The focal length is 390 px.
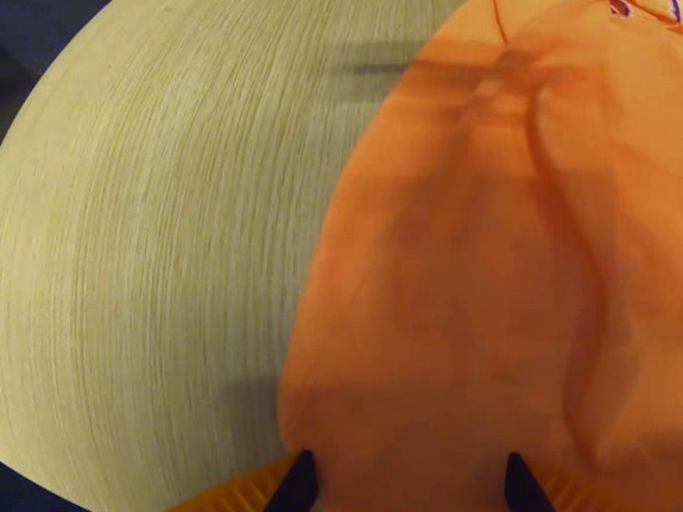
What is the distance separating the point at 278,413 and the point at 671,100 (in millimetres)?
261

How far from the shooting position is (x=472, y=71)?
0.509 feet

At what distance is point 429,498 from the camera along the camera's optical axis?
4.69 inches

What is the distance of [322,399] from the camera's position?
139 millimetres

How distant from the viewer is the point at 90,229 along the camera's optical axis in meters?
0.186

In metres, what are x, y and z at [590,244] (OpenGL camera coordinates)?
(0.096, 0.009, -0.125)

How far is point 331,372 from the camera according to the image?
0.461 feet

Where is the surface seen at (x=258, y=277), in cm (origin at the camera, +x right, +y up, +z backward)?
(-3.5, -0.9, -15.6)

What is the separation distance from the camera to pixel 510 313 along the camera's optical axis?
0.129 m

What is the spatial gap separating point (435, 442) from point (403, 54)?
20.0 cm

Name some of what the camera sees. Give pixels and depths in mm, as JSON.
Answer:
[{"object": "light wooden table", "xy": [149, 227], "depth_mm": 174}, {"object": "orange shirt", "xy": [552, 263], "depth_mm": 129}]

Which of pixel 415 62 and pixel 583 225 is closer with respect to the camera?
pixel 583 225

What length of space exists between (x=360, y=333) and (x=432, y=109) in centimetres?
11.4

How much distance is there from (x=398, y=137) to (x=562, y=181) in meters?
0.072

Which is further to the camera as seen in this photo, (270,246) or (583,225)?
(270,246)

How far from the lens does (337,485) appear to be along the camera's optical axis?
5.10 inches

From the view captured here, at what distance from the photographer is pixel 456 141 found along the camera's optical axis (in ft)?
0.485
